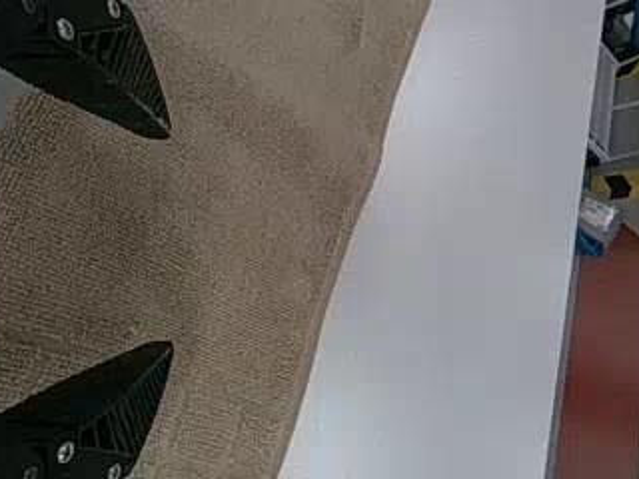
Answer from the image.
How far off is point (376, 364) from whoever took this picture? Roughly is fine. approximately 27 centimetres
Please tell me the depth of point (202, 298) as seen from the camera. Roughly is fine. approximately 22 centimetres
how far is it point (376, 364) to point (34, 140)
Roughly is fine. approximately 21 centimetres
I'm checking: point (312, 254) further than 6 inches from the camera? yes
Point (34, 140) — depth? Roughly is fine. approximately 18 centimetres
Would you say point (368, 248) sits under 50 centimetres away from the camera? yes
